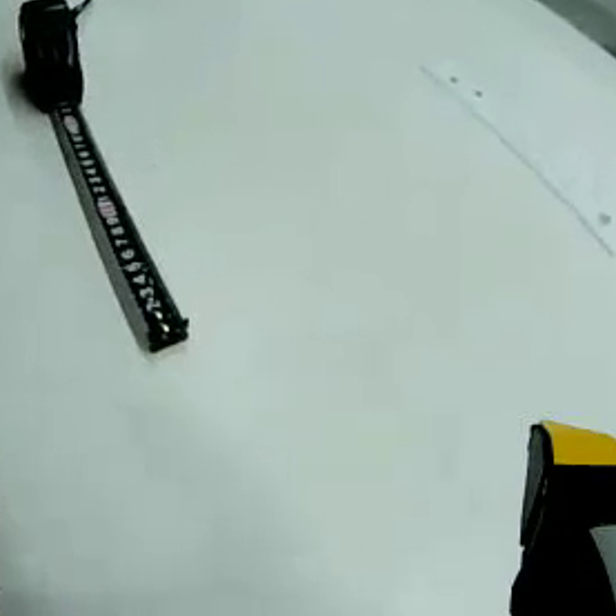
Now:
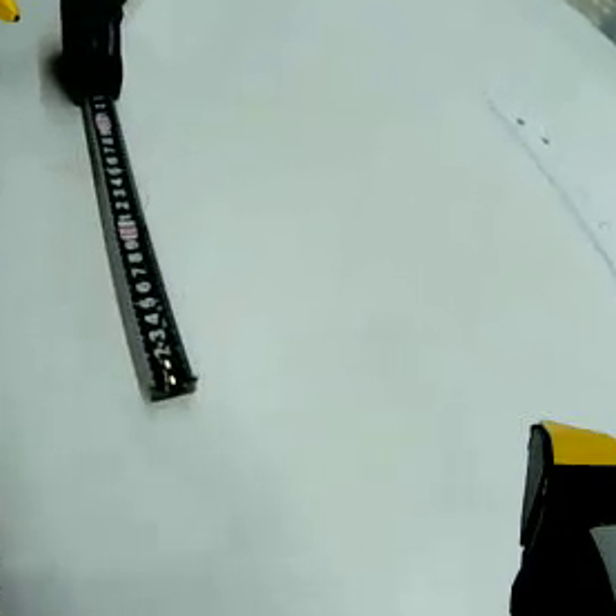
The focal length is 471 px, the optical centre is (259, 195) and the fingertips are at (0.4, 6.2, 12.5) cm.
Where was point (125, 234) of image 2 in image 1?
[106, 217]
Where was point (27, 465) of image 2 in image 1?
[26, 467]
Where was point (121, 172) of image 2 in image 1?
[94, 163]
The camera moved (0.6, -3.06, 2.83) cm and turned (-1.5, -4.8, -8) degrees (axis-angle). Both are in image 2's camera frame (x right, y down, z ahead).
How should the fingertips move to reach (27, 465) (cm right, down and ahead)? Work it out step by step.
Same point in image 1: (26, 467)
Lens distortion: too large to triangulate
Depth ≈ 18.8 cm
Right of the camera ≈ -11.6 cm
Down from the camera ≈ 13.6 cm
Offset = (right, down, depth) − fingertips = (-11.6, 13.6, 18.8) − (0.4, 6.2, 12.5) = (-12.0, 7.4, 6.3) cm
Would closing now pinch that exact spot? no
